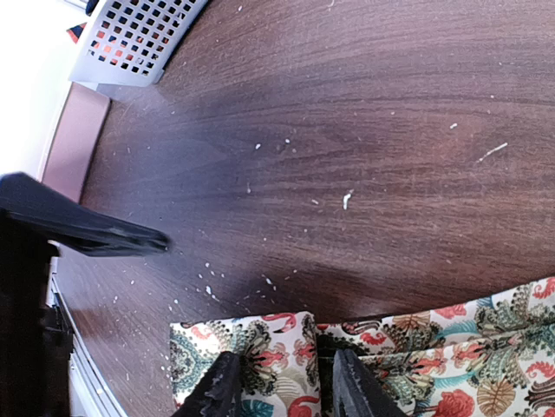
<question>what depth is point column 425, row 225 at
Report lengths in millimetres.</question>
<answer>101 mm.</answer>
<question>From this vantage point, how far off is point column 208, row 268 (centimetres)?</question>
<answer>17.6 cm.</answer>
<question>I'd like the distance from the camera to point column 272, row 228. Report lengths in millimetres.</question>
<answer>148 mm.</answer>
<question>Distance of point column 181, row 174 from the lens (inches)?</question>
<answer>8.5 in.</answer>
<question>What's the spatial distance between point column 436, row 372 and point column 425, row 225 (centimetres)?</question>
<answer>5.3 cm.</answer>
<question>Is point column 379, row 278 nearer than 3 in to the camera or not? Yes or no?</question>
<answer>No.</answer>
